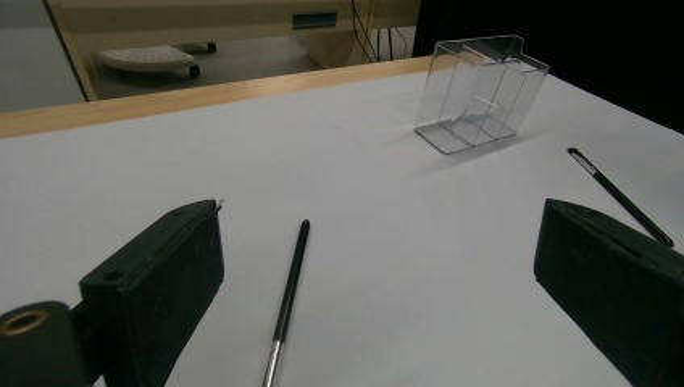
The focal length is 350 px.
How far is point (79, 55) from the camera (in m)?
1.146
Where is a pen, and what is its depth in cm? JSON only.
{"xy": [578, 157], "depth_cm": 40.0}
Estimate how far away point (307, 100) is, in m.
0.436
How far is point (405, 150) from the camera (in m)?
0.373
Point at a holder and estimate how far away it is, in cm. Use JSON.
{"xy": [486, 79], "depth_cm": 32.6}
